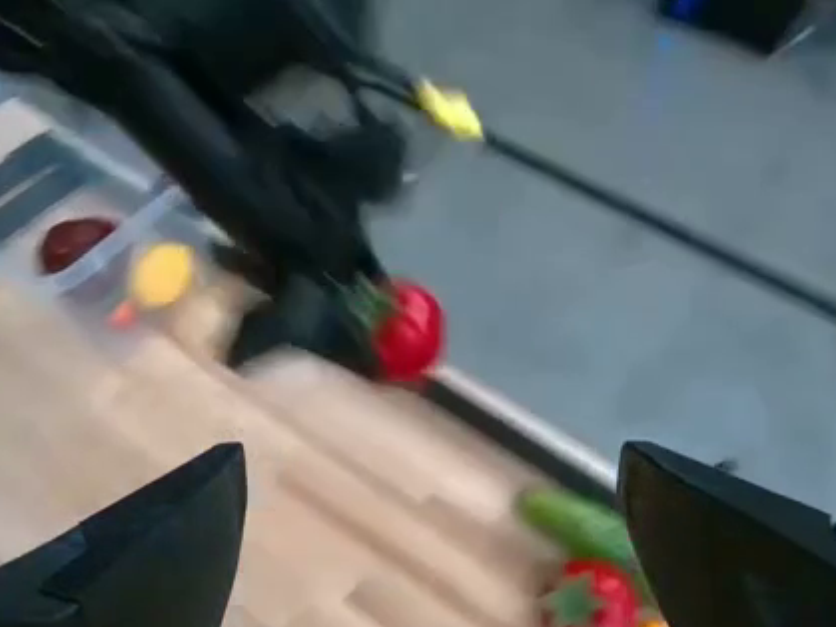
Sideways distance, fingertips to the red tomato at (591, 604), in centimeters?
13.1 cm right

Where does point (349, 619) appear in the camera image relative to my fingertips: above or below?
below

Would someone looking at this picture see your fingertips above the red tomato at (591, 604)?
yes

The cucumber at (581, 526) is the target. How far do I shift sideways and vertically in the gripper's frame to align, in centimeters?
14.2 cm right / 24.3 cm down

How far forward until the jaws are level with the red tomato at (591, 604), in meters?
approx. 0.260 m

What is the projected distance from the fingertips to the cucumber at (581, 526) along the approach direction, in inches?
approx. 13.0 in

